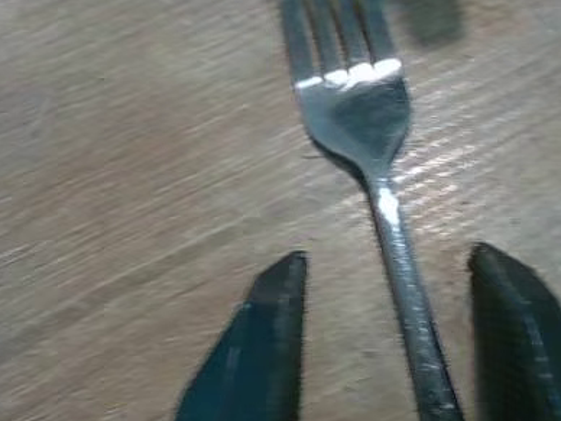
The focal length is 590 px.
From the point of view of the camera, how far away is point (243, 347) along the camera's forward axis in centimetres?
8.1

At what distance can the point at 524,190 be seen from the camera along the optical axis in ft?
0.375

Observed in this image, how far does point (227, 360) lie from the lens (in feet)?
0.260

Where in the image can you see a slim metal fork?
[372, 151]

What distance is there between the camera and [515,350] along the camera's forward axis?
7.8cm

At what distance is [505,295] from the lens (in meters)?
0.084

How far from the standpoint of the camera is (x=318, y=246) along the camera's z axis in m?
0.119
